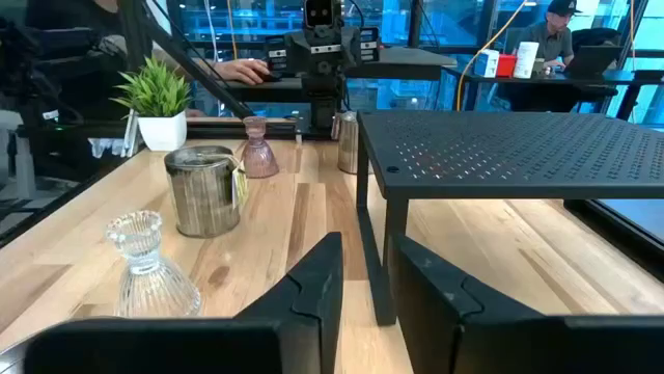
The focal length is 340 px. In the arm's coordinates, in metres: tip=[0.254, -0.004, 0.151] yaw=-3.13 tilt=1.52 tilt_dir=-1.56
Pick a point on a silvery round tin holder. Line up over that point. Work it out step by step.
Silvery round tin holder: at (201, 165)
Spot straight below the gripper: below the picture
Gap right in the picture ≈ -0.159 m
Gap up in the picture ≈ 0.254 m
Picture right, in the arm's axes = (cos(yaw), sin(yaw)) = (cos(-3.13), sin(-3.13)) = (-1.000, -0.012)
Picture up, in the arm's axes = (-sin(yaw), cos(yaw)) = (0.012, -1.000)
Move = gap right × picture right + gap up × picture up = -0.159 × (-1.000, -0.012) + 0.254 × (0.012, -1.000) = (0.162, -0.252) m
New position = tip + move = (0.254, -0.004) + (0.162, -0.252) = (0.416, -0.256) m
Distance to move = √(0.162² + (-0.252)²) = 0.300 m
Lined up before the move (within 0.02 m)? 0.300 ≥ 0.02, so no
